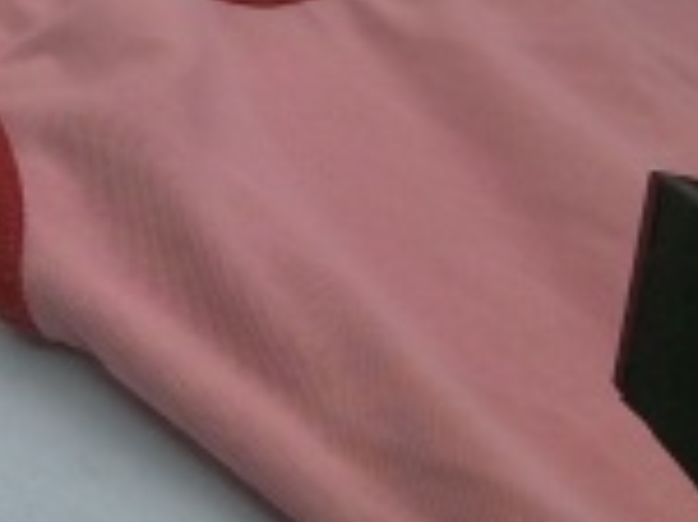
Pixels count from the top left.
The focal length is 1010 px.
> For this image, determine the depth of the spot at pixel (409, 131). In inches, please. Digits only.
8.3
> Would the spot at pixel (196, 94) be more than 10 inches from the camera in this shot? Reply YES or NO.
NO
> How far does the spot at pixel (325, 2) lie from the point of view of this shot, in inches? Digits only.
9.5
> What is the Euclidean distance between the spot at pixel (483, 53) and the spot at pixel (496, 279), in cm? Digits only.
7.5
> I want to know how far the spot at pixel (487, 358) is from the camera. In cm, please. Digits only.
17.0
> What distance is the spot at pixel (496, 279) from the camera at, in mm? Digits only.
184
